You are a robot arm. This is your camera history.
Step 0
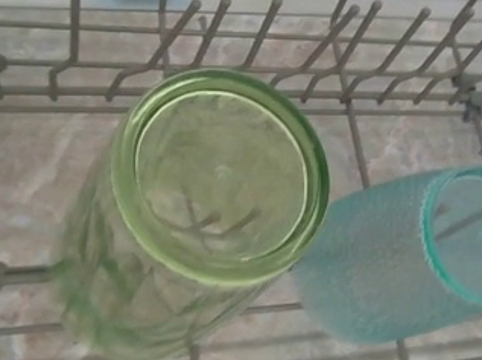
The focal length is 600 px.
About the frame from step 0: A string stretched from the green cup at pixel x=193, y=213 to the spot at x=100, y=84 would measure 24.0 cm.
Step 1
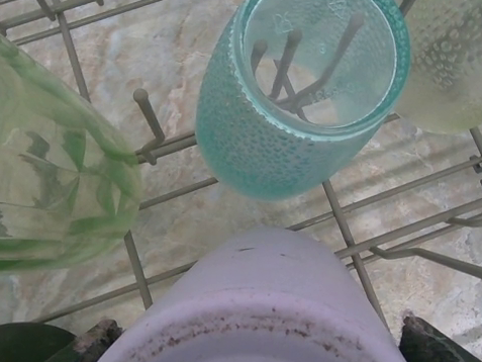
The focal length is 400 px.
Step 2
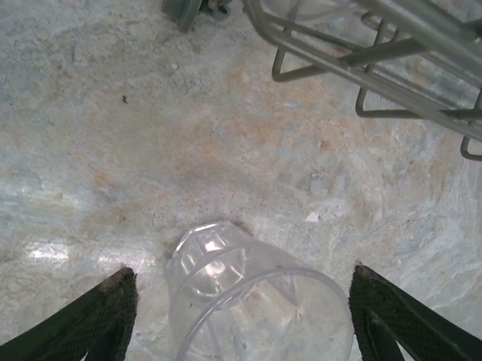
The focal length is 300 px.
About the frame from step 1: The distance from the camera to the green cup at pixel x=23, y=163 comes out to 9.1 cm.
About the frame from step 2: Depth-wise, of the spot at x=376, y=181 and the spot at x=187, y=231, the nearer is the spot at x=187, y=231.
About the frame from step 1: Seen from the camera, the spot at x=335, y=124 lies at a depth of 11.8 cm.
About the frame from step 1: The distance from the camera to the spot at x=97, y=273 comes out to 23.9 cm.
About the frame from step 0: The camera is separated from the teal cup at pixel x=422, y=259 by 21.4 cm.
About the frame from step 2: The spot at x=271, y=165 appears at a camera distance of 20.5 cm.
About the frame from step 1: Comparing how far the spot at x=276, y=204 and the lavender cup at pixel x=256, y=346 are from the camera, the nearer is the lavender cup at pixel x=256, y=346.
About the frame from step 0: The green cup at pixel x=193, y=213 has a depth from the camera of 15.8 cm.
